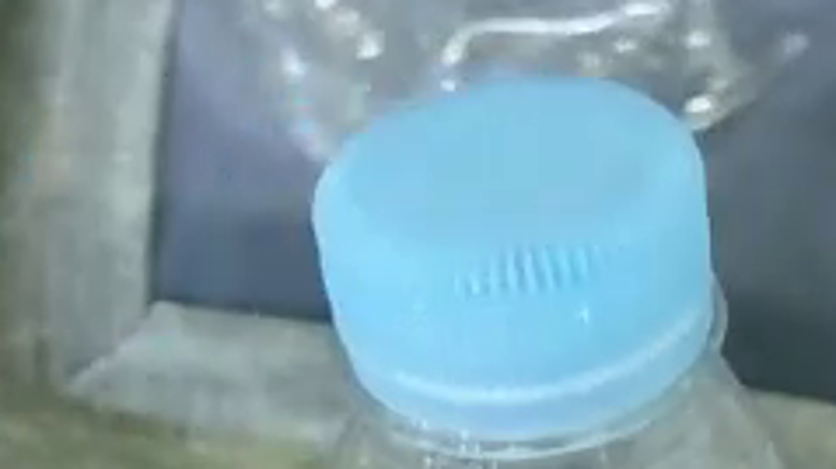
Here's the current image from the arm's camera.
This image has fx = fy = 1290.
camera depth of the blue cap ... 9.3 centimeters
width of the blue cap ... 3.0 centimeters
